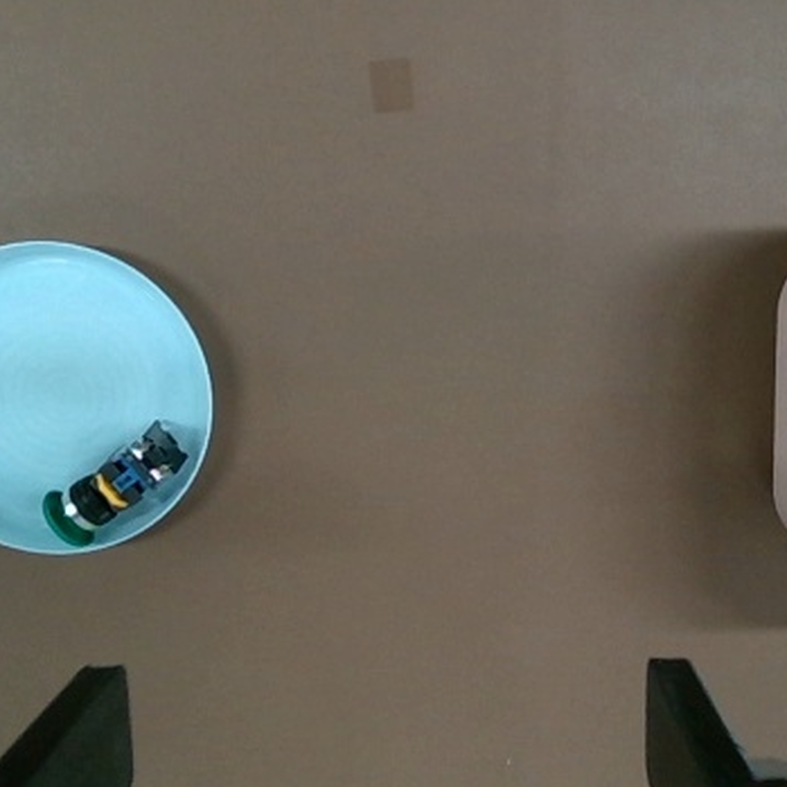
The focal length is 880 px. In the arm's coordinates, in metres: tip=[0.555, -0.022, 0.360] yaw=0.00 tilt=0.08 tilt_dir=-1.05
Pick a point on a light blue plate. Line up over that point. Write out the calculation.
Light blue plate: pixel (43, 350)
Spot straight below the gripper: (407, 354)
Error right in the image: about -0.214 m
Error up in the image: about 0.009 m
Image right, in the arm's axes = (cos(yaw), sin(yaw)) = (cos(0.00), sin(0.00)) = (1.000, 0.000)
Image up, in the arm's axes = (-sin(yaw), cos(yaw)) = (0.000, 1.000)
Move = error right * image right + error up * image up = -0.214 * (1.000, 0.000) + 0.009 * (0.000, 1.000) = (-0.214, 0.009) m
New position = tip + move = (0.555, -0.022) + (-0.214, 0.009) = (0.341, -0.013) m
Length of the move = sqrt((-0.214)^2 + 0.009^2) = 0.214 m
Lined up to begin with (within 0.02 m)? 0.214 >= 0.02, so no
